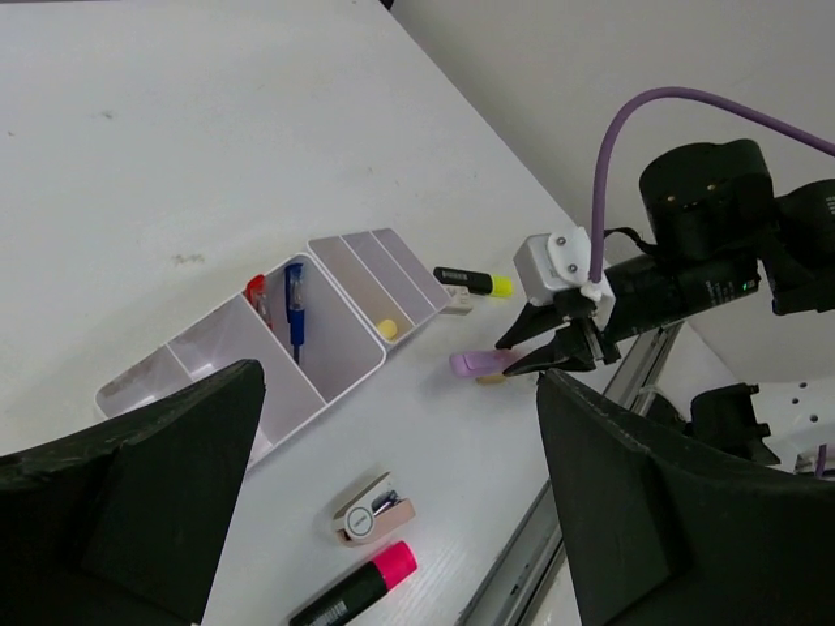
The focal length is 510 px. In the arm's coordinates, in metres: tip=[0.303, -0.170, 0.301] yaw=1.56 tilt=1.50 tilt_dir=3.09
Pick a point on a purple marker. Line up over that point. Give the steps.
Purple marker: at (474, 364)
Spot straight below the gripper: (213, 545)
Offset right in the picture ≈ 0.169 m
Offset up in the picture ≈ 0.149 m
Picture right, in the arm's axes = (cos(yaw), sin(yaw)) = (cos(1.56), sin(1.56)) = (0.011, 1.000)
Picture up, in the arm's axes = (-sin(yaw), cos(yaw)) = (-1.000, 0.011)
Move = offset right × picture right + offset up × picture up = 0.169 × (0.011, 1.000) + 0.149 × (-1.000, 0.011) = (-0.147, 0.171) m
Target = tip + move = (0.303, -0.170) + (-0.147, 0.171) = (0.156, 0.001) m
Length of the move = √((-0.147)² + 0.171²) = 0.225 m
Lined up before the move (within 0.02 m)? 0.225 ≥ 0.02, so no
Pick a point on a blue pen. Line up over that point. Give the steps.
Blue pen: at (294, 300)
Spot straight below the gripper: (213, 545)
Offset right in the picture ≈ 0.003 m
Offset up in the picture ≈ 0.143 m
Picture right, in the arm's axes = (cos(yaw), sin(yaw)) = (cos(1.56), sin(1.56)) = (0.011, 1.000)
Picture up, in the arm's axes = (-sin(yaw), cos(yaw)) = (-1.000, 0.011)
Move = offset right × picture right + offset up × picture up = 0.003 × (0.011, 1.000) + 0.143 × (-1.000, 0.011) = (-0.143, 0.005) m
Target = tip + move = (0.303, -0.170) + (-0.143, 0.005) = (0.160, -0.165) m
Length of the move = √((-0.143)² + 0.005²) = 0.143 m
Lined up before the move (within 0.02 m)? 0.143 ≥ 0.02, so no
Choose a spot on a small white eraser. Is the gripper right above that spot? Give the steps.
Small white eraser: at (462, 309)
Spot straight below the gripper: (213, 545)
Offset right in the picture ≈ 0.208 m
Offset up in the picture ≈ 0.264 m
Picture right, in the arm's axes = (cos(yaw), sin(yaw)) = (cos(1.56), sin(1.56)) = (0.011, 1.000)
Picture up, in the arm's axes = (-sin(yaw), cos(yaw)) = (-1.000, 0.011)
Move = offset right × picture right + offset up × picture up = 0.208 × (0.011, 1.000) + 0.264 × (-1.000, 0.011) = (-0.262, 0.211) m
Target = tip + move = (0.303, -0.170) + (-0.262, 0.211) = (0.041, 0.041) m
Length of the move = √((-0.262)² + 0.211²) = 0.336 m
Lined up (within 0.02 m)? 0.336 ≥ 0.02, so no
